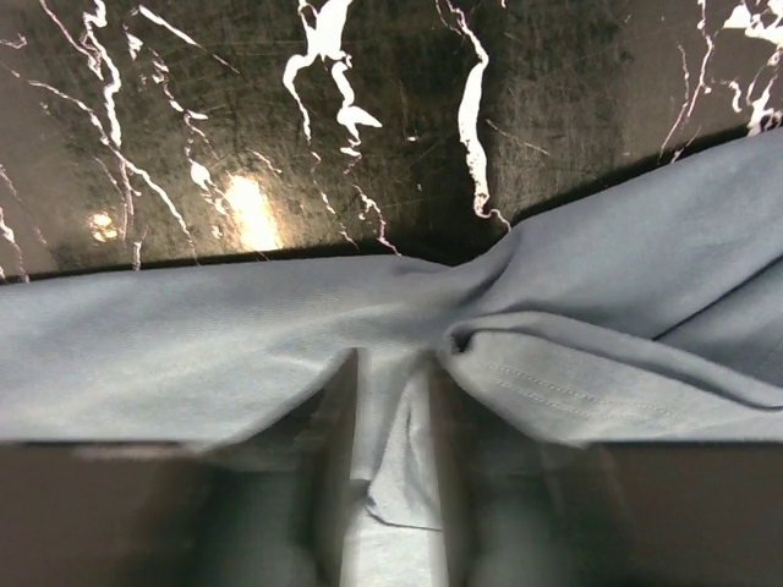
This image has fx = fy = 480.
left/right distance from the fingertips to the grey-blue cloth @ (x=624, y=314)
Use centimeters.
right 7.9
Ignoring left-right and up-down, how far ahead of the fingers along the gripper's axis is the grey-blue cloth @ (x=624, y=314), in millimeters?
18
